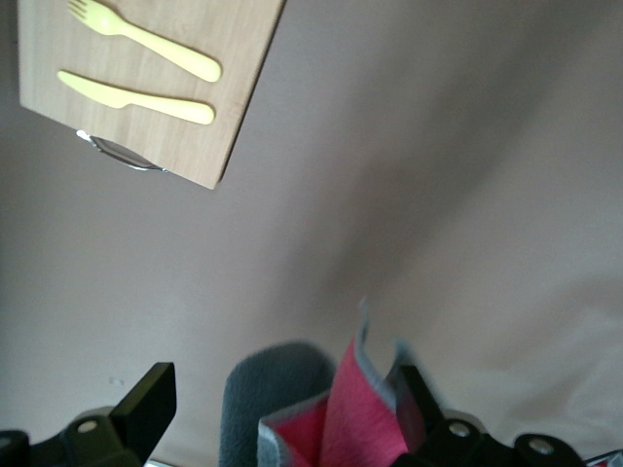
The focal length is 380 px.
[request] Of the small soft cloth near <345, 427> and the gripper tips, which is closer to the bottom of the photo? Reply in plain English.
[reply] The small soft cloth near <345, 427> is nearer the bottom of the photo than the gripper tips.
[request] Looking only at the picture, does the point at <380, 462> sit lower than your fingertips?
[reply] Yes.
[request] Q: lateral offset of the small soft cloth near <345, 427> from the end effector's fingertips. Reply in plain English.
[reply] In the left-right direction, the small soft cloth near <345, 427> is displaced from the claw by 2.4 cm to the right.
